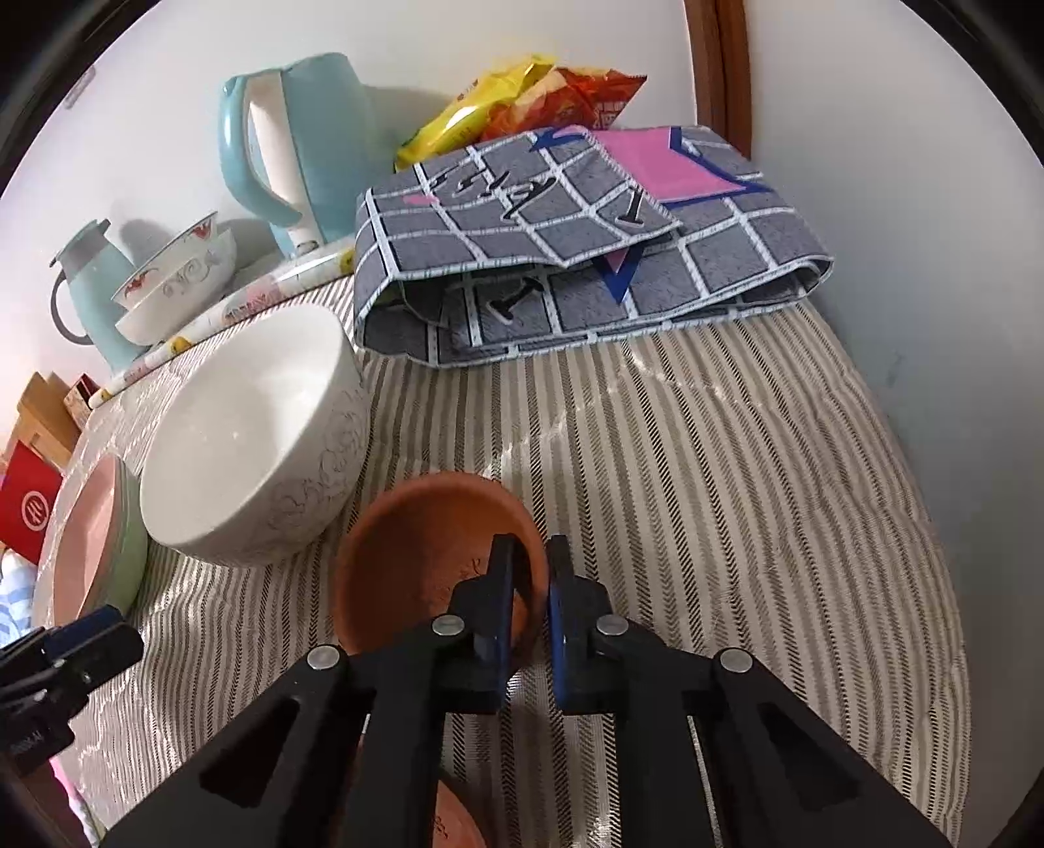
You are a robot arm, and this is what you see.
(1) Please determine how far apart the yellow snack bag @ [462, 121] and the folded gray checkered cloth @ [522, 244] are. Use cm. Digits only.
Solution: 20.4
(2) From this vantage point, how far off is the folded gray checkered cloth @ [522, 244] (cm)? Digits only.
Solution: 18.3
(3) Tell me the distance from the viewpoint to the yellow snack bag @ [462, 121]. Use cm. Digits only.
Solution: 26.2
